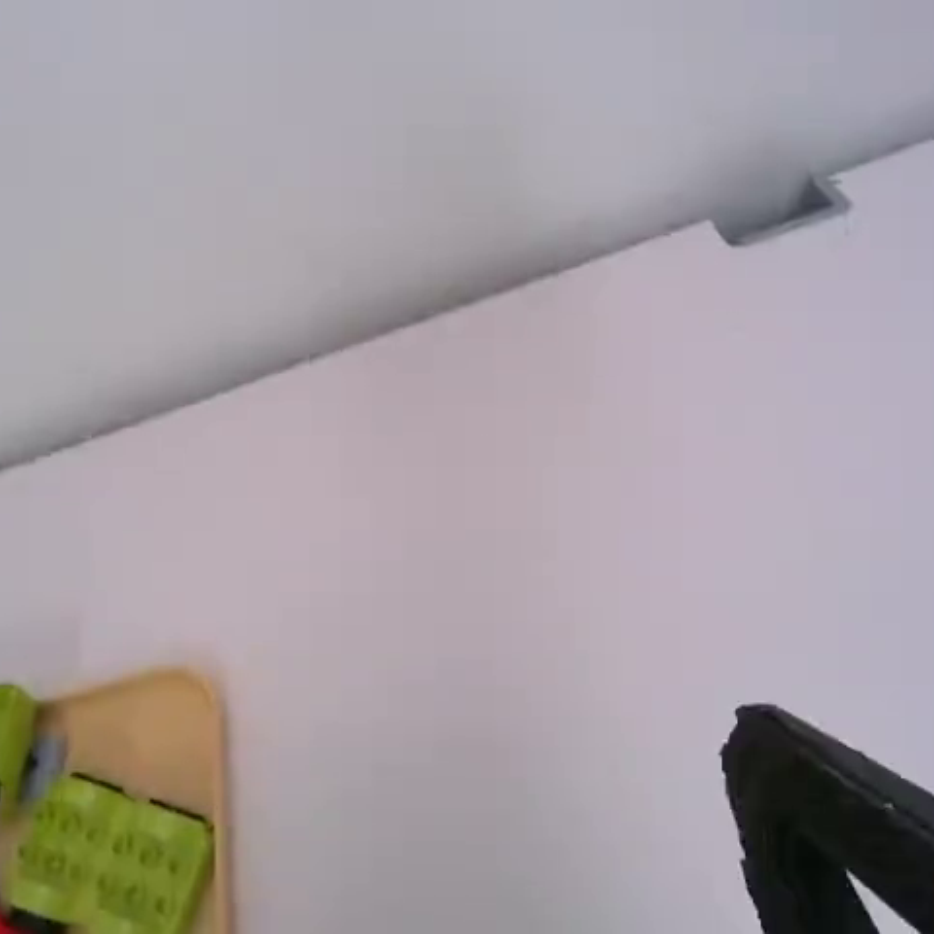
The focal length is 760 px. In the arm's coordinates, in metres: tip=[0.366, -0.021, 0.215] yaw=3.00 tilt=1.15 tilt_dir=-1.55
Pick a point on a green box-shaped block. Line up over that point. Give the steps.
Green box-shaped block: at (0, 709)
Where the gripper would land: below the picture
Gap right in the picture ~ -0.263 m
Gap up in the picture ~ 0.111 m
Picture right, in the arm's axes = (cos(yaw), sin(yaw)) = (cos(3.00), sin(3.00)) = (-0.990, 0.141)
Picture up, in the arm's axes = (-sin(yaw), cos(yaw)) = (-0.141, -0.990)
Move = gap right * picture right + gap up * picture up = -0.263 * (-0.990, 0.141) + 0.111 * (-0.141, -0.990) = (0.245, -0.147) m
New position = tip + move = (0.366, -0.021) + (0.245, -0.147) = (0.611, -0.168) m
Distance to move = sqrt(0.245**2 + (-0.147)**2) = 0.286 m
Lined up before moving (within 0.02 m)? 0.286 >= 0.02, so no
